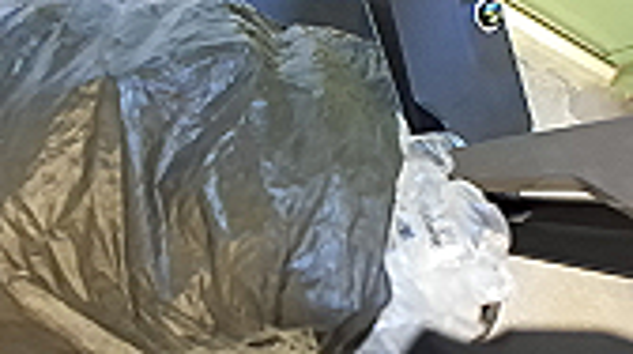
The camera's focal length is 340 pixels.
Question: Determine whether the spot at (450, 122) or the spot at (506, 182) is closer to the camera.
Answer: the spot at (506, 182)

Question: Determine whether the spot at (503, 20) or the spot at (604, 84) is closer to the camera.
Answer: the spot at (503, 20)

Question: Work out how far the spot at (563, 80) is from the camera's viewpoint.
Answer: 100 cm

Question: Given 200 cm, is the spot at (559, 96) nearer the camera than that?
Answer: yes

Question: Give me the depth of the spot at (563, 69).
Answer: 100 cm

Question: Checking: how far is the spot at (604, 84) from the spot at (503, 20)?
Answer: 75 cm

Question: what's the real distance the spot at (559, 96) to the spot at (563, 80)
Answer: 5 cm

